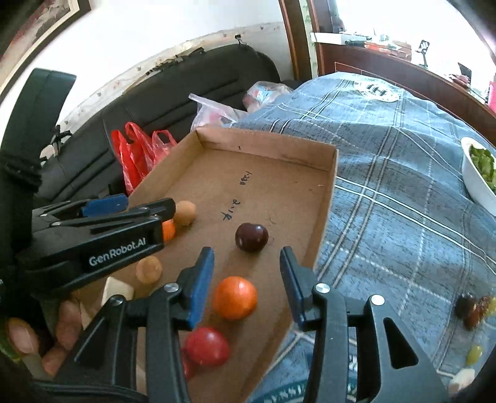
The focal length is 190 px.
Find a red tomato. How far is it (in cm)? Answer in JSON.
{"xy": [207, 346], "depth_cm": 10.3}
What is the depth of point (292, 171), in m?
0.222
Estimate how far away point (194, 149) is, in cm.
27.2
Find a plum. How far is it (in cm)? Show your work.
Position in the image: (252, 237)
Opposite edges: (235, 236), (268, 240)
Span in pixels = √((268 - 235)² + (240 - 236)²) = 33 px
Real span ≈ 2.9 cm
Depth = focal length × real span / span in pixels = 190 × 2.9 / 33 = 16.7 cm
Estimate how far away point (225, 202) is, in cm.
21.2
